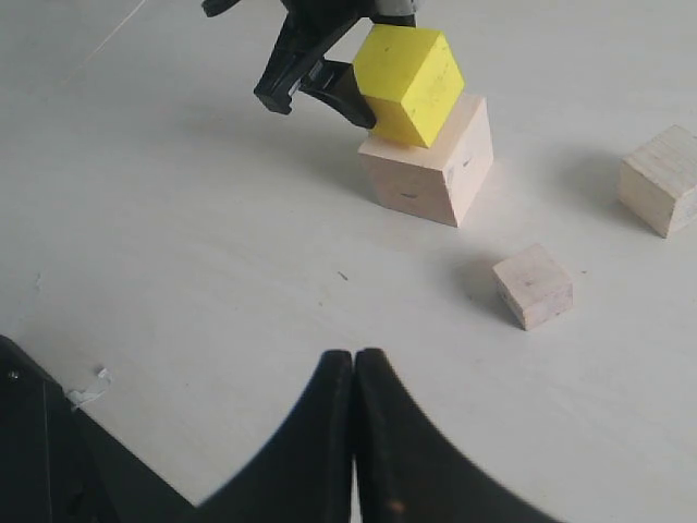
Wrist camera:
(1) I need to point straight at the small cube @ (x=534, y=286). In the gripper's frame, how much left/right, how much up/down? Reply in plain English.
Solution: It's 13.3 cm right and 8.8 cm down.
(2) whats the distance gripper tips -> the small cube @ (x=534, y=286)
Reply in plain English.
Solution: Roughly 28.9 cm.
